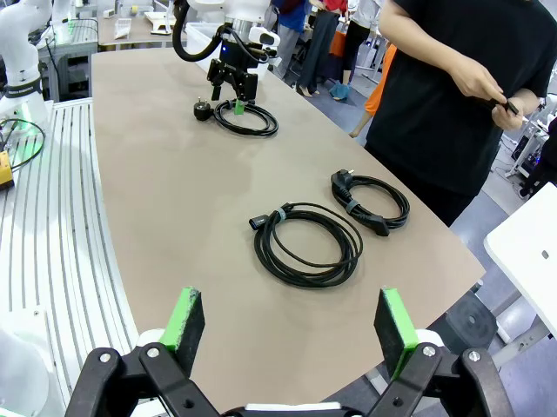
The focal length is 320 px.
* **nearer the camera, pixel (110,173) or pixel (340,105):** pixel (110,173)
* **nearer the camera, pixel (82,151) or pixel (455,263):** pixel (455,263)
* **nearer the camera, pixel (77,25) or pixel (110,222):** pixel (110,222)
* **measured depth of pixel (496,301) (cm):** 178.5
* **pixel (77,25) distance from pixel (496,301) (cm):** 372.8
